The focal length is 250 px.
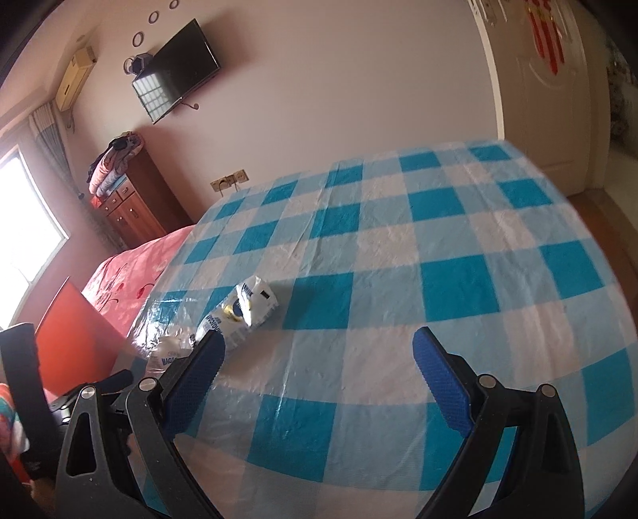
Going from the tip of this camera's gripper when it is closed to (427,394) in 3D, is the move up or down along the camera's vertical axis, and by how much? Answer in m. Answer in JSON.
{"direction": "down", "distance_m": 0.041}

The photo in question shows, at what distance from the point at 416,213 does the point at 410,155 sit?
0.15m

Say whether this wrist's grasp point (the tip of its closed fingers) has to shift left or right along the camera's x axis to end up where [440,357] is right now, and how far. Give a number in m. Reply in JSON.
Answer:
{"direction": "right", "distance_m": 0.046}

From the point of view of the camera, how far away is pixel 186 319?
25.6 cm

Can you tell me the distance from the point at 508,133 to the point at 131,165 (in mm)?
2368

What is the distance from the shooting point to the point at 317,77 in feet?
3.34

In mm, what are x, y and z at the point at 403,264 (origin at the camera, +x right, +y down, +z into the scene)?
(68, 0, 197)

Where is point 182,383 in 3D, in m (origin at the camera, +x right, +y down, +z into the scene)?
(-0.051, 0.043, 0.072)

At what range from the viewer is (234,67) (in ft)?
3.30

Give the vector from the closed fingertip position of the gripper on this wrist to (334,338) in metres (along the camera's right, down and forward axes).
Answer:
(0.009, 0.018, 0.045)

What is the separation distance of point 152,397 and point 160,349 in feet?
0.60

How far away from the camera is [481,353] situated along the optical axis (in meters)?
0.12

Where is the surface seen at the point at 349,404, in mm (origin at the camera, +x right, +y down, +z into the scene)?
(18, 88, 136)

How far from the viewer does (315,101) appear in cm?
112.4

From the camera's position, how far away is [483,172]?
0.24 m

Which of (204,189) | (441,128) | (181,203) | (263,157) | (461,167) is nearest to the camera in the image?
(461,167)

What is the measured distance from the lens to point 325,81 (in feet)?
3.37

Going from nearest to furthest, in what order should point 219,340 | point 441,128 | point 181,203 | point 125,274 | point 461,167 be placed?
point 219,340
point 461,167
point 125,274
point 441,128
point 181,203

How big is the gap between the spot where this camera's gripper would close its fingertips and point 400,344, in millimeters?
59

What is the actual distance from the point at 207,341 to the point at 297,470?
10.2 centimetres

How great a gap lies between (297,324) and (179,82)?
1.66 metres

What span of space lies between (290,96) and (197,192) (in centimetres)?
112.4

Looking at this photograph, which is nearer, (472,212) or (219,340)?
(219,340)

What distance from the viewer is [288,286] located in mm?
230

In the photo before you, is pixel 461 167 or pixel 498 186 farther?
pixel 461 167

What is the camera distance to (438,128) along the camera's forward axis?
3.525 ft

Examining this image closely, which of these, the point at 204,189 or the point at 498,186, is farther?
the point at 204,189
